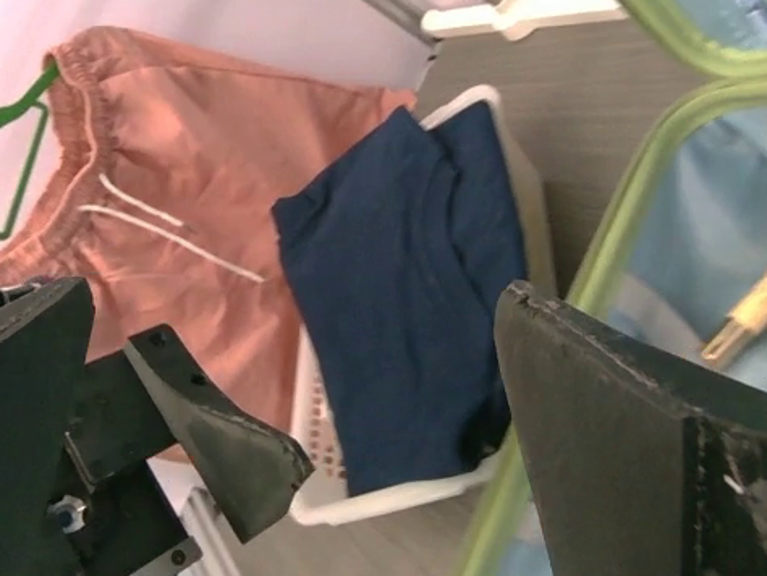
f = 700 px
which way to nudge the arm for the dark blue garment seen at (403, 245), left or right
My answer: right.
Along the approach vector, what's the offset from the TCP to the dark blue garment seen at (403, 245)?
Roughly 10.0 in ahead of the tips.
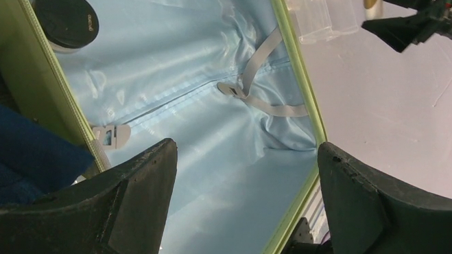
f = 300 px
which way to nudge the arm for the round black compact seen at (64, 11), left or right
My answer: left.
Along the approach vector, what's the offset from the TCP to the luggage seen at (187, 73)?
Roughly 9.8 in ahead of the tips.
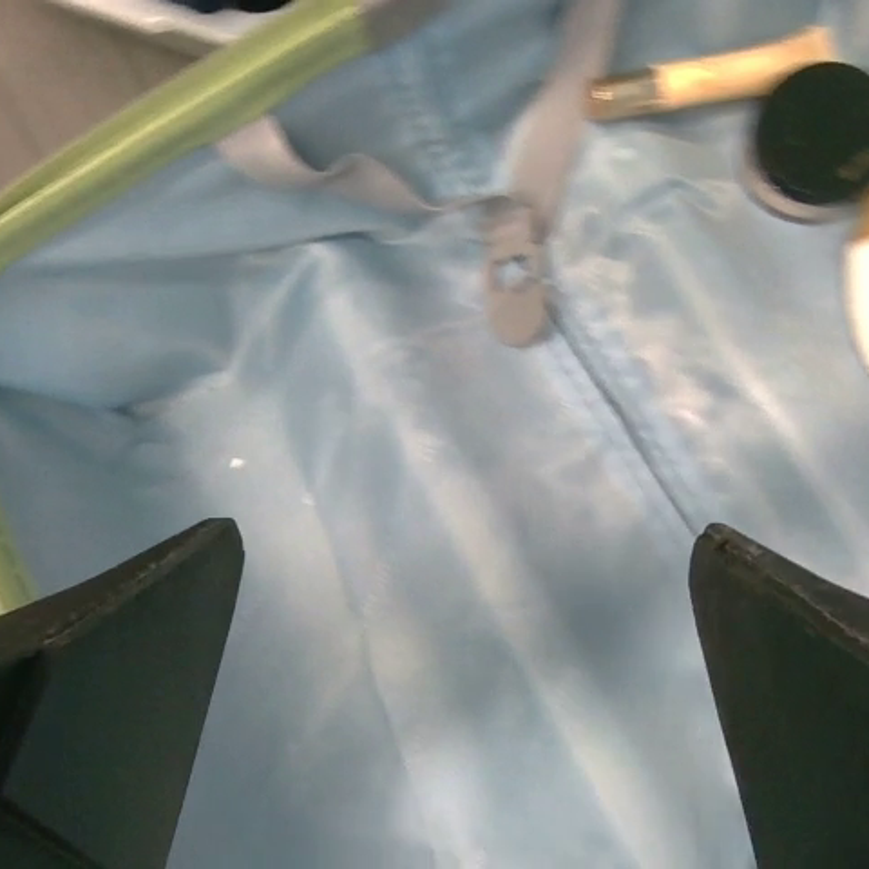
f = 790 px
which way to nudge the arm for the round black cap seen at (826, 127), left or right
My answer: right.
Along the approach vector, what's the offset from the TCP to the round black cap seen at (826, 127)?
Roughly 9.0 in ahead of the tips.
